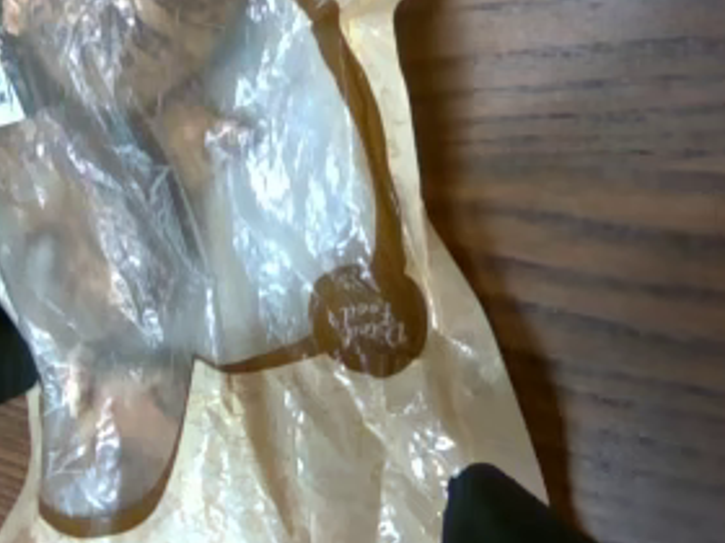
Q: Camera distance of the spot at pixel 327,6? Tell me briefly.
A: It's about 0.138 m away.
Q: Range to the spot at pixel 651,528? Tell me briefly.
A: That's 0.169 m.
Q: What distance is the spot at pixel 280,102 from the camera at? Tell me briefly.
A: It's roughly 0.144 m from the lens.
Q: Camera distance of the spot at pixel 392,252? Tell me briefly.
A: I'd estimate 0.152 m.
Q: depth of the spot at pixel 71,192
Tell me briefly.
A: About 0.162 m.
Q: Range to the spot at pixel 542,332? Tell me briefly.
A: Looks like 0.163 m.
Q: Checking: how far is the spot at pixel 148,200 from my camera right now? Tell me briefly.
A: Maybe 0.158 m.
Q: Determine the distance from the spot at pixel 542,332 to the spot at pixel 148,200. Tell me briefly.
A: Looks like 0.077 m.
